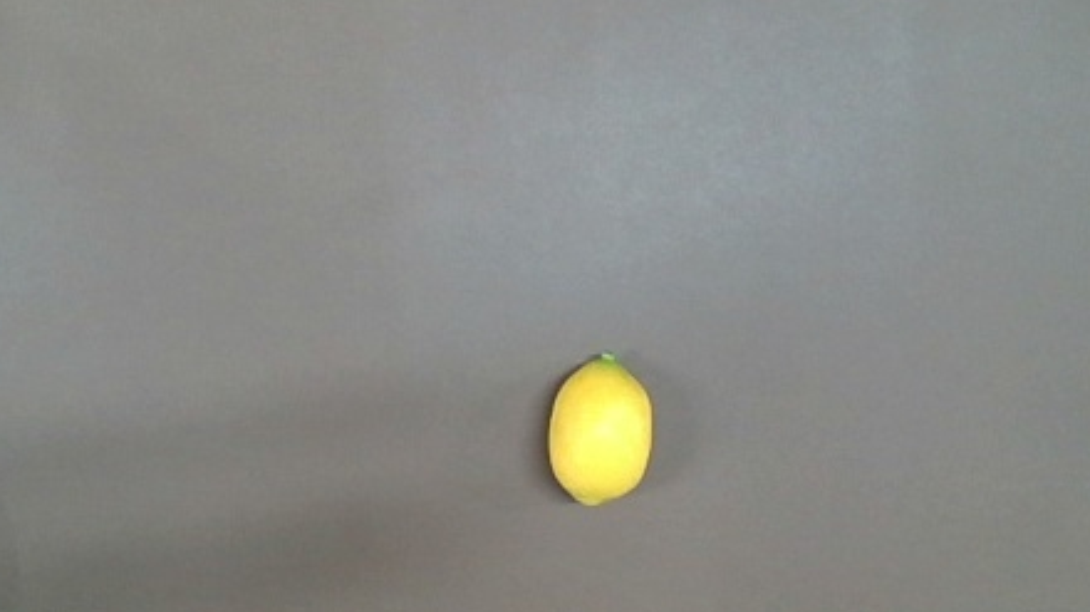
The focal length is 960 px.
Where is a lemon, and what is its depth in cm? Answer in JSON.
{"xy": [598, 439], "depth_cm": 56.5}
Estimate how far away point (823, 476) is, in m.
0.616
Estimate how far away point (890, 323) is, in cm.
60.7
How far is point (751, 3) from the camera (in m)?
0.597
